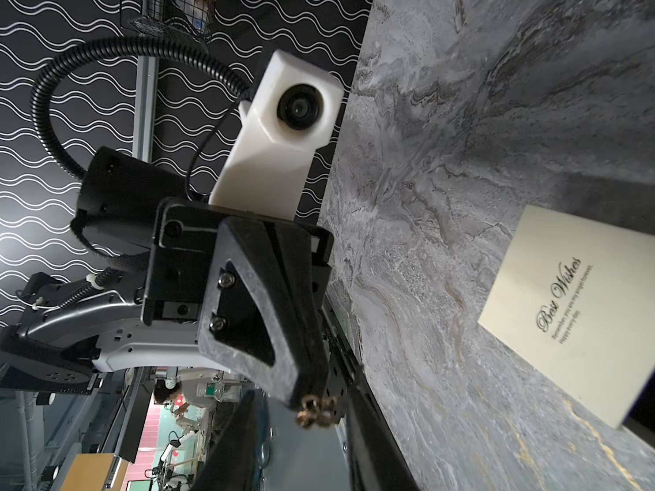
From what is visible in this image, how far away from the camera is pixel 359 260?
0.47 m

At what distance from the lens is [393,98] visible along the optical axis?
432 millimetres

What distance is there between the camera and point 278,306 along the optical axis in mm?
111

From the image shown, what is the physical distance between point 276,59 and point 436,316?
0.25 m

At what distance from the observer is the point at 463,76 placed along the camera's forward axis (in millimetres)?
305

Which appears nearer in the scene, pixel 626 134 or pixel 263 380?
pixel 263 380

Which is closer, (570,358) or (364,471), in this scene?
(364,471)

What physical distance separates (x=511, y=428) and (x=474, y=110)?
0.24m

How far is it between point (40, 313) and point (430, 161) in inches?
17.77

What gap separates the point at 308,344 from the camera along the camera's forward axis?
104mm

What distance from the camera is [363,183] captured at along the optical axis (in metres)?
0.48

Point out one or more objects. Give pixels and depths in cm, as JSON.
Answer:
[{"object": "gold earring", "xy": [316, 412], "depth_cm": 9.6}]

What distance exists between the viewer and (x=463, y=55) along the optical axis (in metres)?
0.31

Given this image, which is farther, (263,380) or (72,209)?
(72,209)

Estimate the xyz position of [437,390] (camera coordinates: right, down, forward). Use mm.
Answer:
(99, 124, 285)

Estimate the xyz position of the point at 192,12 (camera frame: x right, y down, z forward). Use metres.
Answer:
(-0.211, -0.338, 0.436)

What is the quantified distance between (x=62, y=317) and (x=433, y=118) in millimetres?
451

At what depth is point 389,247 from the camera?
15.40 inches
